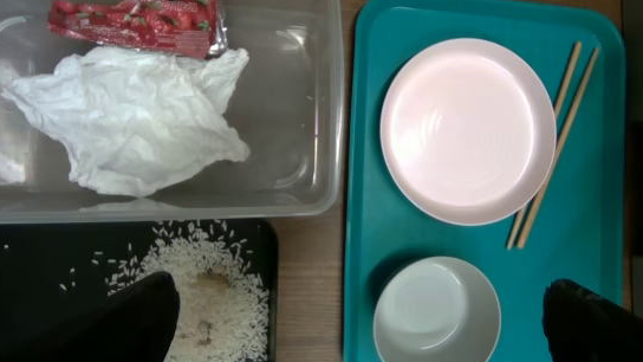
Is the separation between the black tray at column 50, row 247 and the tool tip below 0.2 m? Write 1 for yes and 0 for no.
0
Relative to the gripper's current aim, how far over and up or down is the red wrapper at column 168, row 20? Roughly is fine.
Left: 0.16 m and up: 0.04 m
How far in front of the tool tip does the red wrapper at column 168, row 20 sit along the approach axis, ignoring sideways offset? Roughly is fine.
Around 0.27 m
